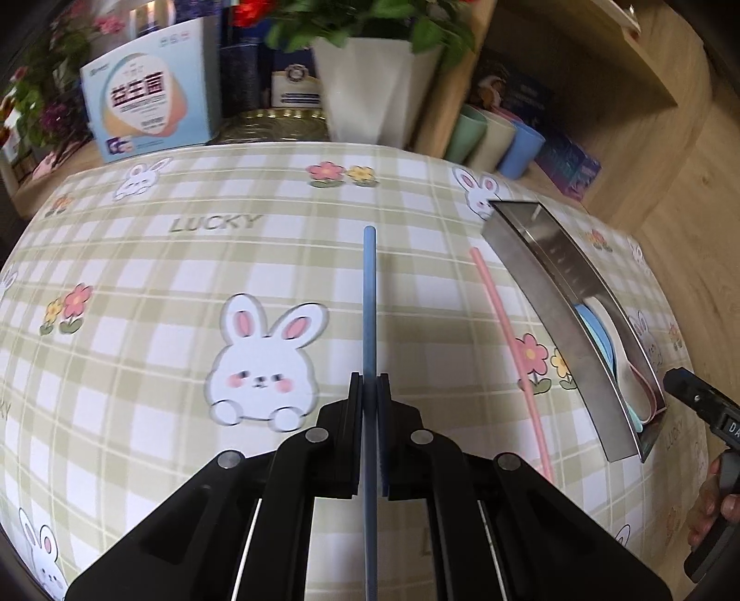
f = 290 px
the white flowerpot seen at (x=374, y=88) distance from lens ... 0.272 m
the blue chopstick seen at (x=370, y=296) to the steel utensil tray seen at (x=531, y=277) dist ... 0.169 m
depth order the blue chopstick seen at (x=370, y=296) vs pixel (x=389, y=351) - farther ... Pixel (x=389, y=351)
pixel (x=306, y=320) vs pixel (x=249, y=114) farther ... Pixel (x=249, y=114)
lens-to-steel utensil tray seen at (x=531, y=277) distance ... 0.230 m
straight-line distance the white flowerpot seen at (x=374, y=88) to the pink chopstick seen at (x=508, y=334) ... 0.315 m
